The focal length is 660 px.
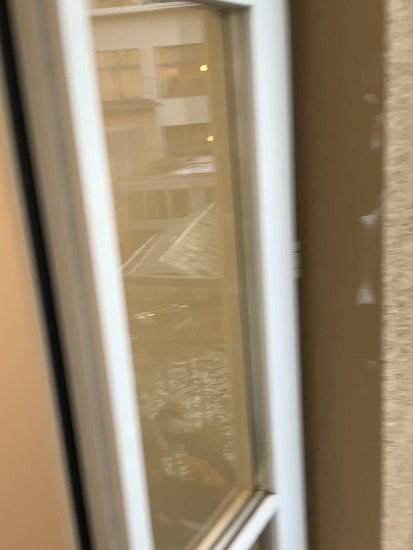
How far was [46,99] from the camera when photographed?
0.61 metres

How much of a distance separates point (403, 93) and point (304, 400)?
57 cm

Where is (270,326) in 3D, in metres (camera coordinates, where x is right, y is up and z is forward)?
(0.10, -0.08, 1.06)

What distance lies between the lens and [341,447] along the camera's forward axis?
122 centimetres

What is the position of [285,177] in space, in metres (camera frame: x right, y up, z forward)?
(0.13, 0.15, 1.05)

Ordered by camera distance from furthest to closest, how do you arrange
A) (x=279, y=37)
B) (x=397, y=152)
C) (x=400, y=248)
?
(x=400, y=248)
(x=397, y=152)
(x=279, y=37)

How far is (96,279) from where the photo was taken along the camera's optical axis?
2.14 feet

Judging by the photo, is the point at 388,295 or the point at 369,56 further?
the point at 388,295

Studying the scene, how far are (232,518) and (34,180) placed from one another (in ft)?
2.16

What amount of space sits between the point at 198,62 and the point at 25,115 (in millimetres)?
700

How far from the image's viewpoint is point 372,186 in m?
1.07

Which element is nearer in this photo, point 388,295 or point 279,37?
point 279,37

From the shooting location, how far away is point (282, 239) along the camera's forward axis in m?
1.06

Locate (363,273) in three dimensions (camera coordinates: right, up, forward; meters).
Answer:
(0.26, 0.00, 1.11)

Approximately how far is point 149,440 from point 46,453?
38 centimetres

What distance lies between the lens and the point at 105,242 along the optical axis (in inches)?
25.6

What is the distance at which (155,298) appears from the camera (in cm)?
146

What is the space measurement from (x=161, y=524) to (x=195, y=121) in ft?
3.17

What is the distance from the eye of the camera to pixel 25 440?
183cm

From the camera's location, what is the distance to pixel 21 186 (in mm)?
630

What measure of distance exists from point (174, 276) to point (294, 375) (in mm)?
375

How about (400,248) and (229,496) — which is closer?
(400,248)

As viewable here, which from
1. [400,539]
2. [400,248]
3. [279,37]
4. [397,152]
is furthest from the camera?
[400,539]
